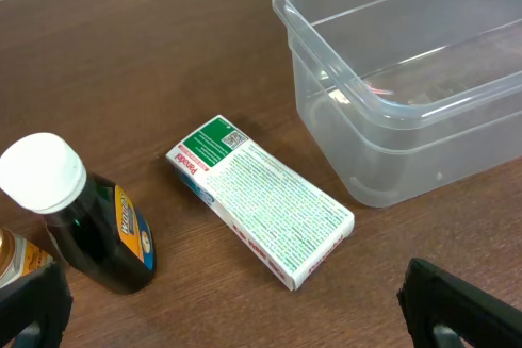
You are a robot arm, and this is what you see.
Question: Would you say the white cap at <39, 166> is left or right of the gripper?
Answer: Left.

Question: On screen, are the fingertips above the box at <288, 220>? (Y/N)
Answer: N.

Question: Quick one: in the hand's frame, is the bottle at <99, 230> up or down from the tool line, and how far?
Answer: Down by 3.1 centimetres.

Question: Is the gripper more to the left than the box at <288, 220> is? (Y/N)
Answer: Y.

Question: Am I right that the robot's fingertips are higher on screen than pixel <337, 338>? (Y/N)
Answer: Y.

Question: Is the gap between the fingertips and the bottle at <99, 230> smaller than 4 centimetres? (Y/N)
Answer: N.

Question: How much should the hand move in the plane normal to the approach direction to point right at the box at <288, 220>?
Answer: Right by 2.8 centimetres, then down by 4.8 centimetres.

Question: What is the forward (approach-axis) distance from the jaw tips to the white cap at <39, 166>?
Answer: 5.1 centimetres.

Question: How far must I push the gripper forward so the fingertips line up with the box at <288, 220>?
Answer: 9.1 centimetres.

